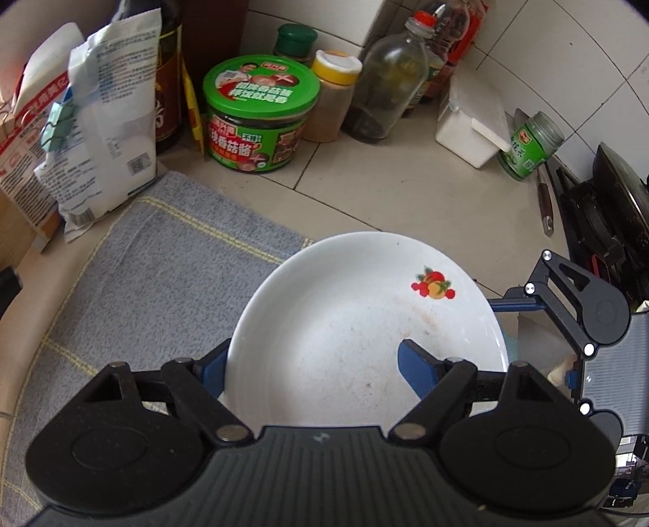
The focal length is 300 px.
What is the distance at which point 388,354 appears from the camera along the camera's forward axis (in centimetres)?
17.1

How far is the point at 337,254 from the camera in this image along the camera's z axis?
0.162m

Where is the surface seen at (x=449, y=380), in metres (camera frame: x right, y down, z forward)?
(0.040, 0.033, 0.083)

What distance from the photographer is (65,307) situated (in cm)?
17.2

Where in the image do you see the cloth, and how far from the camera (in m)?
(162,276), 0.210 m

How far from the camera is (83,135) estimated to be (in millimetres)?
146

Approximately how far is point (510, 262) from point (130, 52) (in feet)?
1.487

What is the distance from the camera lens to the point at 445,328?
18.4 centimetres

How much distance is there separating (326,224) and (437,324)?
0.138m

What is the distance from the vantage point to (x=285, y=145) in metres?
0.257

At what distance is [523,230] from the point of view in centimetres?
38.7

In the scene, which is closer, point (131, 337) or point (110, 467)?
point (110, 467)

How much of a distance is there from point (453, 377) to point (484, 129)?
0.379 metres

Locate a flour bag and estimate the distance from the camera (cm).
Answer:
(106, 134), 16.2 cm

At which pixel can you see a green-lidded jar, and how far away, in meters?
(260, 114), 0.206 meters

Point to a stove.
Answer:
(609, 227)

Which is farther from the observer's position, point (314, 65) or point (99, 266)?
point (314, 65)

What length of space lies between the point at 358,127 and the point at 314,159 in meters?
0.074

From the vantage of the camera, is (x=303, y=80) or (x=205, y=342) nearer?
(x=205, y=342)

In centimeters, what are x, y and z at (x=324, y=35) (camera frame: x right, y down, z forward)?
(0.4, -25.9, 25.6)

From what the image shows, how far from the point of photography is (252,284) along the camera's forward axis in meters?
0.229

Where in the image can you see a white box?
[471, 126]
